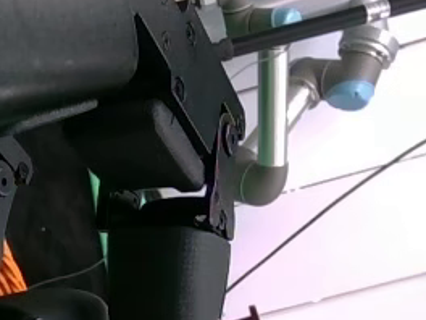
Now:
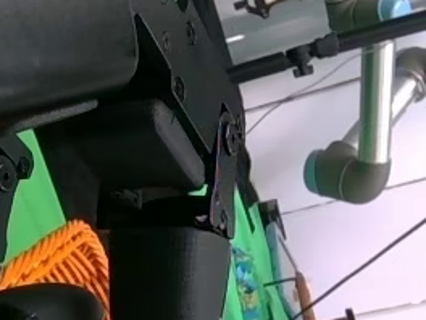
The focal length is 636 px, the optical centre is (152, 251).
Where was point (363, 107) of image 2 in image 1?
[261, 113]
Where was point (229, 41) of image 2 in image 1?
hidden
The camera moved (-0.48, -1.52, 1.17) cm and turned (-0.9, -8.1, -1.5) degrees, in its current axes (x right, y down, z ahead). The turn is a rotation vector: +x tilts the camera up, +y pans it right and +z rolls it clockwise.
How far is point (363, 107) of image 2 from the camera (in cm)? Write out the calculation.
Same point in image 1: (261, 113)
Lens distortion: small
Without the rotation = (261, 113) rotated by (0.9, 8.1, 1.5) degrees = (361, 102)
Parallax in y = 102 - 107 = -5 px, too small to triangulate
Depth ~ 135.9 cm
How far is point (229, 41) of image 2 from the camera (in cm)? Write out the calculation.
Same point in image 1: hidden, so can't triangulate
Depth ~ 157.5 cm
